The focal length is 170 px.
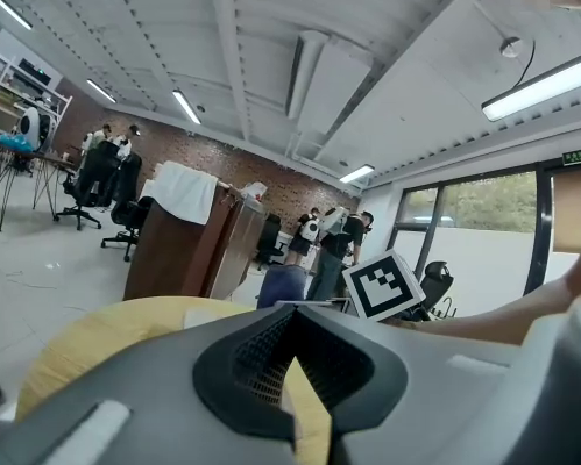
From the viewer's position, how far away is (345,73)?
4.334 ft

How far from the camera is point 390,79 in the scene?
1.26 meters

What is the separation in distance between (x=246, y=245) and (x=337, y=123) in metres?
2.44

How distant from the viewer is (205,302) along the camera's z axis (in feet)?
1.42

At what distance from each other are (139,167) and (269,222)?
255.0 cm

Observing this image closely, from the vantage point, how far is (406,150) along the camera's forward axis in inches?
98.88

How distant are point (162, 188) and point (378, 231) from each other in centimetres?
380.0

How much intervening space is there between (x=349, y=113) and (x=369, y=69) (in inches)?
38.21

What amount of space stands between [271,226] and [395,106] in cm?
303.3

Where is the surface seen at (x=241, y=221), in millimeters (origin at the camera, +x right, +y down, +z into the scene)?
(-335, -75, 1174)

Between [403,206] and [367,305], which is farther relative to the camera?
[403,206]

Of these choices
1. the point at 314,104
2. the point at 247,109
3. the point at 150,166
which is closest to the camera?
the point at 314,104

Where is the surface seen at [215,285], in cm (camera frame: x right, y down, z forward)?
(-49.8, 36.0, 110.8)

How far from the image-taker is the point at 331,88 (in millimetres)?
1597

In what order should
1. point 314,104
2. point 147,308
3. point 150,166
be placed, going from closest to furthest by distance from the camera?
1. point 147,308
2. point 314,104
3. point 150,166

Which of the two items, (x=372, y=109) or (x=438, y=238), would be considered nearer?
(x=372, y=109)

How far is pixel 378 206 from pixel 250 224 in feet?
11.08

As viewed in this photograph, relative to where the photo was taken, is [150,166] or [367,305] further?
[150,166]

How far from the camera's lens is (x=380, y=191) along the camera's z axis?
3.86m

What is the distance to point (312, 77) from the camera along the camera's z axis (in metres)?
1.51

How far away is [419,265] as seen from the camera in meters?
2.44

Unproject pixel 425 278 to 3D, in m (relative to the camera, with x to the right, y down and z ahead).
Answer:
(1.243, 0.440, 1.368)

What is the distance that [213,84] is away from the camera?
2.40m
